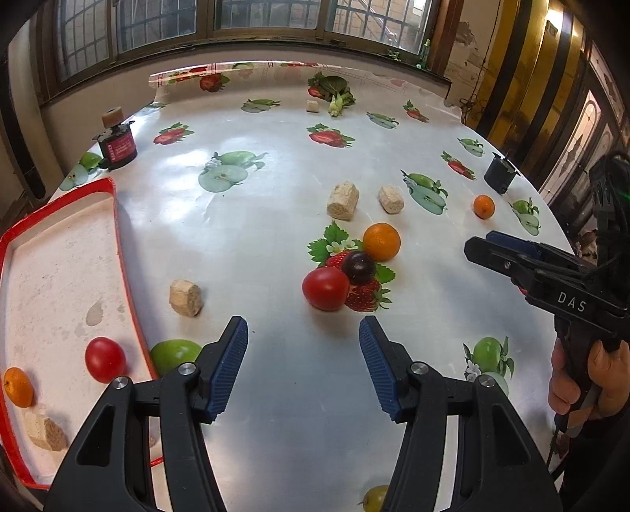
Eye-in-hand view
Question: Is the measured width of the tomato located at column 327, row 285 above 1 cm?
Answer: Yes

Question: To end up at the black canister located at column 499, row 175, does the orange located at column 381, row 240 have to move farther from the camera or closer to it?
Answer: farther

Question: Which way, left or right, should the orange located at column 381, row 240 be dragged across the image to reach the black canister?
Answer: right

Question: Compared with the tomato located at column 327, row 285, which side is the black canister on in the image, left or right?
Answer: right

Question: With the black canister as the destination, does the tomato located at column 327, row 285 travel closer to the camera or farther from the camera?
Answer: farther

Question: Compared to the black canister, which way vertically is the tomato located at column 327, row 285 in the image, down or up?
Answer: down

